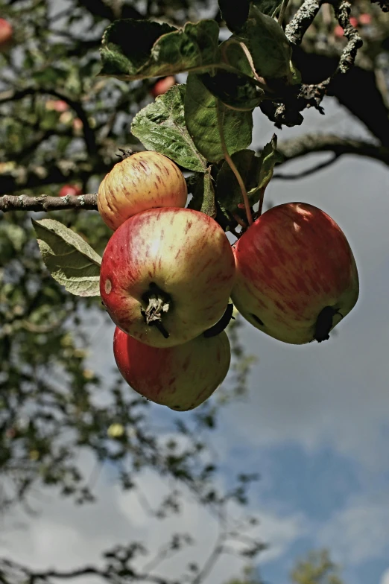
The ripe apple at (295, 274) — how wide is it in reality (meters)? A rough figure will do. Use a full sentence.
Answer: To fit around the ripe apple at (295, 274), the fingers should spread 0.07 m.
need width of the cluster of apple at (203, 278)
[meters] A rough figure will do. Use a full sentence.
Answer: Side to side, the width of the cluster of apple at (203, 278) is about 0.13 m.
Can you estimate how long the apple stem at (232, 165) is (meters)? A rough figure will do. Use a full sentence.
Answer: Based on the photo, the length of the apple stem at (232, 165) is estimated at 0.07 m.
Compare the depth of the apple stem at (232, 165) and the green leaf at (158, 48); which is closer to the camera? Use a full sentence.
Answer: Between the green leaf at (158, 48) and the apple stem at (232, 165), the nearer to the camera turns out to be the green leaf.
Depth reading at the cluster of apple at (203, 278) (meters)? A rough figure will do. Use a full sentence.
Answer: From the look of it, the cluster of apple at (203, 278) is 0.44 m from the camera.
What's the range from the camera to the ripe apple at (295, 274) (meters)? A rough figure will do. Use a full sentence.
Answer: The depth of the ripe apple at (295, 274) is 0.47 m.
